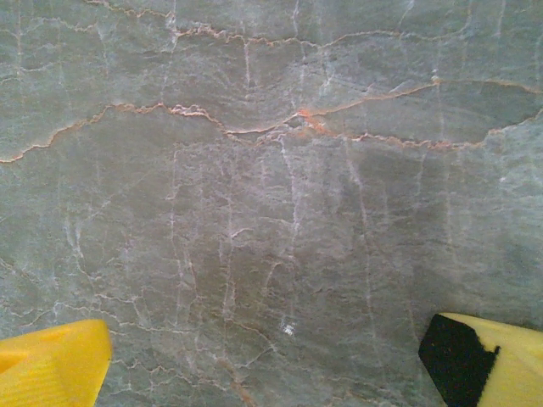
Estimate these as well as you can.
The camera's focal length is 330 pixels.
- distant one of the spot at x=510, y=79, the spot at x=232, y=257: The spot at x=232, y=257.
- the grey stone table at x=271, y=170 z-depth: 10.4 cm.
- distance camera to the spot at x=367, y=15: 9.4 cm.
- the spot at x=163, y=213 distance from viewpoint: 11.7 cm.
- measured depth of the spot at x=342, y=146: 9.7 cm.
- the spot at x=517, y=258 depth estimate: 8.4 cm.
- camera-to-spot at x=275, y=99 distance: 10.3 cm.
